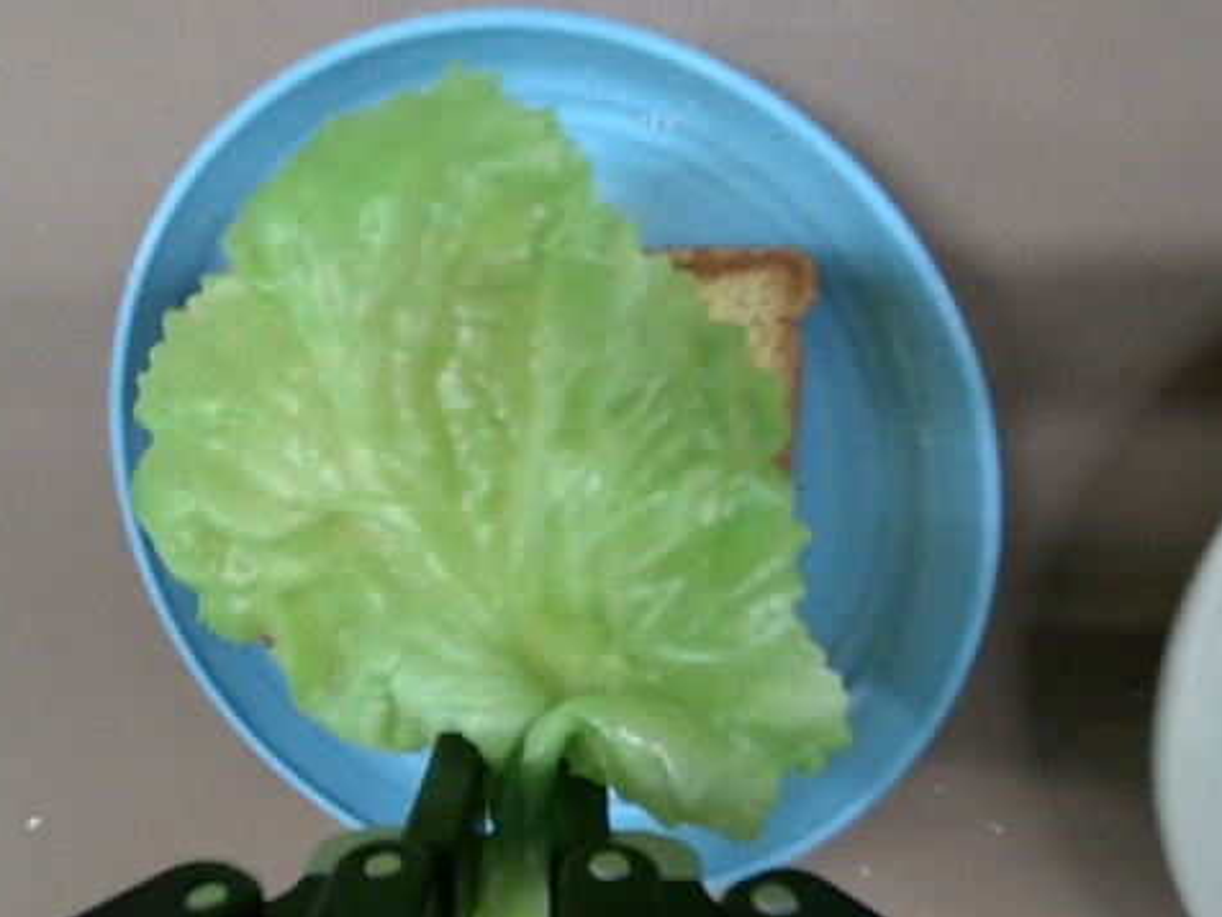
| the leaf span across | 123mm |
| 3D distance between the bread seen at (761,304) and the plate seen at (920,507) | 51mm |
| sensor-to-bread distance | 195mm |
| the leaf distance from viewpoint | 145mm |
| distance from camera to the plate | 197mm |
